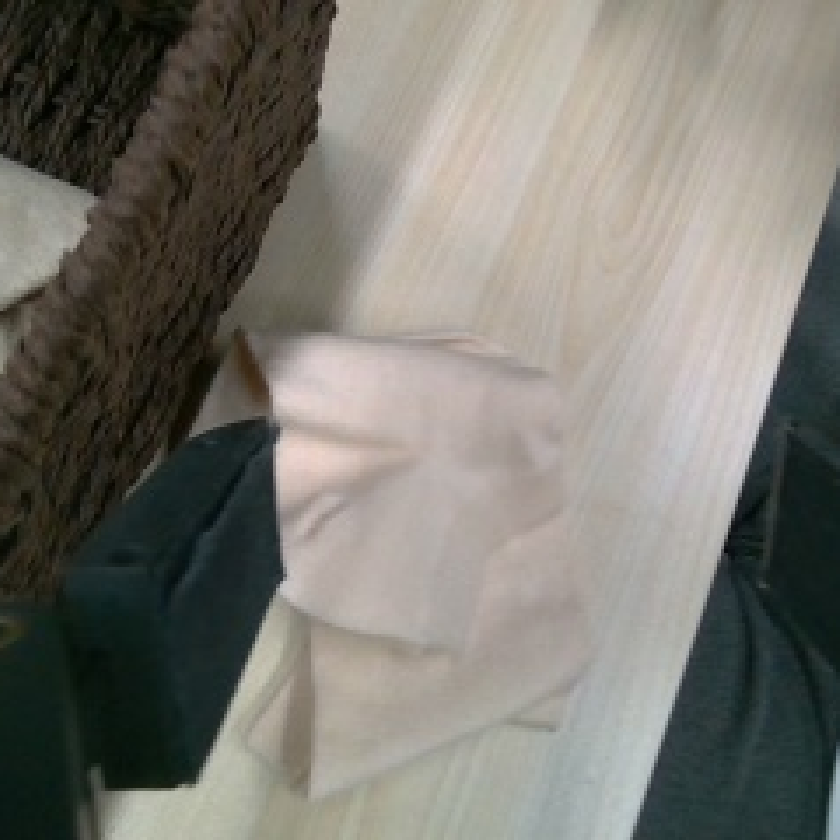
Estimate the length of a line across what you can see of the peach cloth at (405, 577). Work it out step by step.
Physical size ≈ 11.7 cm
Endpoints: (363, 342), (436, 748)
Apparent size = sqrt((436 - 363)^2 + (748 - 342)^2) = 413 px
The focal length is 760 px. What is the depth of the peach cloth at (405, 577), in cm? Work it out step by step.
Depth = focal length * physical size / apparent size = 760 * 11.7 / 413 = 21.5 cm
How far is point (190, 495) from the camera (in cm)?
8.2
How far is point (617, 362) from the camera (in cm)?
25.0
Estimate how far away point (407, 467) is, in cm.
21.5
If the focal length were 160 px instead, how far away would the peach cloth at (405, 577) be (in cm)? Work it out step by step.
Depth = focal length * physical size / apparent size = 160 * 11.7 / 413 = 4.5 cm
